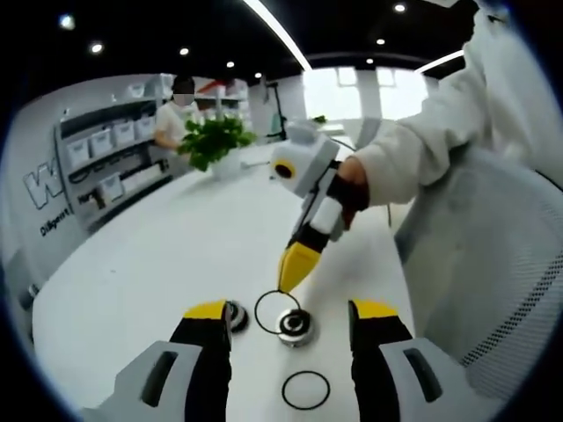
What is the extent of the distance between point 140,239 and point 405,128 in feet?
2.165

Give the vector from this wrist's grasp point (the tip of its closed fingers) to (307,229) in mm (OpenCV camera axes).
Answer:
(16, -46, 56)

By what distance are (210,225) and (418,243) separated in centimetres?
44.0

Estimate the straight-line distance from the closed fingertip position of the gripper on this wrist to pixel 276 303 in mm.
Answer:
114

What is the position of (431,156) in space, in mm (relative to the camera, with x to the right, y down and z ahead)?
(198, -82, 190)

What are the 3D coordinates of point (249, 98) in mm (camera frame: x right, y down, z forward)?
(-1043, -3323, 4443)

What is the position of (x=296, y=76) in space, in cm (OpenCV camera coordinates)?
(26.5, -392.5, 417.3)

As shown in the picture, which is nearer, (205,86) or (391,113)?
(205,86)

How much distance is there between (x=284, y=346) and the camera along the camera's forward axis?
0.532ft

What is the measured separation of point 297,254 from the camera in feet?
0.537

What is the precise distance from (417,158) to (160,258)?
1.615 ft

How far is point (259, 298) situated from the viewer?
0.742 feet

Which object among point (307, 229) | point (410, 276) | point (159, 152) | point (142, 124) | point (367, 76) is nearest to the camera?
point (307, 229)

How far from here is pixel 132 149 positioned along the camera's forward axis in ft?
5.680

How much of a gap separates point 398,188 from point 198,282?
1.063 feet

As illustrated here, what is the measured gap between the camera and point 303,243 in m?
0.167

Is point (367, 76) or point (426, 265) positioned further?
point (367, 76)

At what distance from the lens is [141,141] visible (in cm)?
155.7

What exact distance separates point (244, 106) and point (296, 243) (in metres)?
4.838

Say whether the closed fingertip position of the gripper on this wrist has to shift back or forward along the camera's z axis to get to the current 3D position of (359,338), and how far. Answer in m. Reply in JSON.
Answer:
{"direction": "back", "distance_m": 0.051}

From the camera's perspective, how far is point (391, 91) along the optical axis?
3689 millimetres

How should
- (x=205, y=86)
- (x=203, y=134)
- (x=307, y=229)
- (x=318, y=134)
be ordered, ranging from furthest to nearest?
(x=205, y=86) → (x=203, y=134) → (x=318, y=134) → (x=307, y=229)

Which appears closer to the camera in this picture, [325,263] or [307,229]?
[307,229]

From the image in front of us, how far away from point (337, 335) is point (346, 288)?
2.67 inches

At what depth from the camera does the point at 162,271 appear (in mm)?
293

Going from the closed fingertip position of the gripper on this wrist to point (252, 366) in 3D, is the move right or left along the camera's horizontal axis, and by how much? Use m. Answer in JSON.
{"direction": "left", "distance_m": 0.039}

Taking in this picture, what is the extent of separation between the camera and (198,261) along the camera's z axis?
31.0cm
